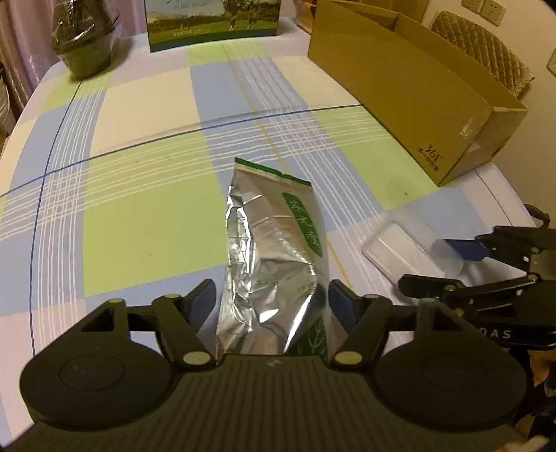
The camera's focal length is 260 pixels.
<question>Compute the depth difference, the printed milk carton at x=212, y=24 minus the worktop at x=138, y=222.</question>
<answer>About 179 mm further away.</answer>
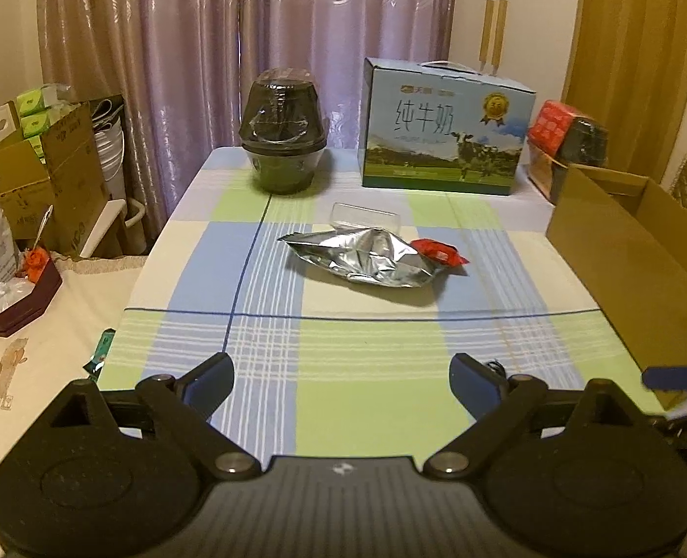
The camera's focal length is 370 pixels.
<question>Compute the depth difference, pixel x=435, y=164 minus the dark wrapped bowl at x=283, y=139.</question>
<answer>About 90 mm further away.</answer>
